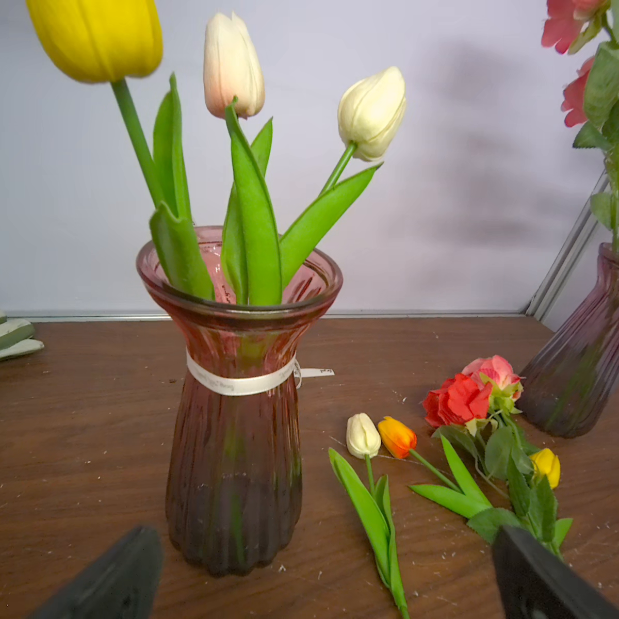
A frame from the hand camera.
**Advancing 130 mm: do the gripper fingertips pass the orange tulip near (400, 439)?**
no

**Is the yellow tulip near (100, 37) within reach for the gripper fingertips if they can only go 80 mm in a straight line?**
no

**To line up with the orange tulip near (400, 439), does the gripper go right or left?**
right

**in this photo, which way does the yellow tulip near (100, 37) have to slide to end up at the cream tulip near (231, 67): right or left?**
right

